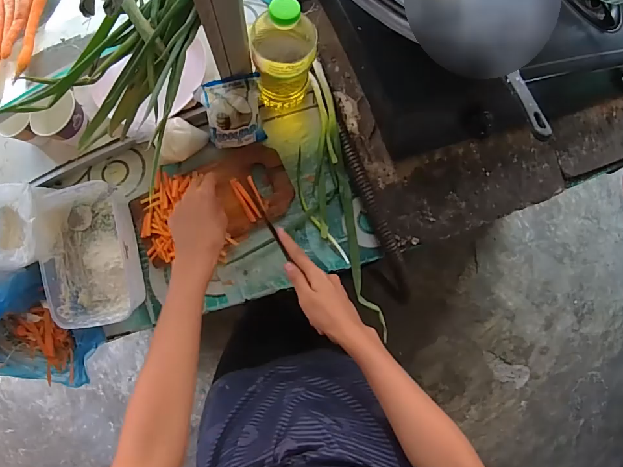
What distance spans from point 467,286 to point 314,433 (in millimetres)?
1259

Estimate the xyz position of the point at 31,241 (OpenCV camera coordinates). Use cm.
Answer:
(-37.0, 1.0, 43.8)

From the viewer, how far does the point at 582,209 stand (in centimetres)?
166.3

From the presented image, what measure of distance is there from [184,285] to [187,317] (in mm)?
35

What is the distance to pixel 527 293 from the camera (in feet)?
5.150

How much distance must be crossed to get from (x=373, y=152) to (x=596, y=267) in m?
1.946

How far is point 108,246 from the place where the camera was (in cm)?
55.8

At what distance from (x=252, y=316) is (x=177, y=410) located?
0.460 meters

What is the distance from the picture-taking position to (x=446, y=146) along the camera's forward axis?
618 millimetres

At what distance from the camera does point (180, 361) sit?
0.362 m

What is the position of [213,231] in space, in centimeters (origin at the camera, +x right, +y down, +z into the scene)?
(-11.2, -0.2, 45.0)

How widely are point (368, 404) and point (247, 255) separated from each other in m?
0.272

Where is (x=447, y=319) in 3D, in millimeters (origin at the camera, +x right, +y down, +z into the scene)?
(553, 336, 1506)

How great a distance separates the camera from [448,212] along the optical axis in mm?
613

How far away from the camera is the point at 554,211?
161.0cm

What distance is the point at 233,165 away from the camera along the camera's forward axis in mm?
567

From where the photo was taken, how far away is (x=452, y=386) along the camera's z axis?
1503mm
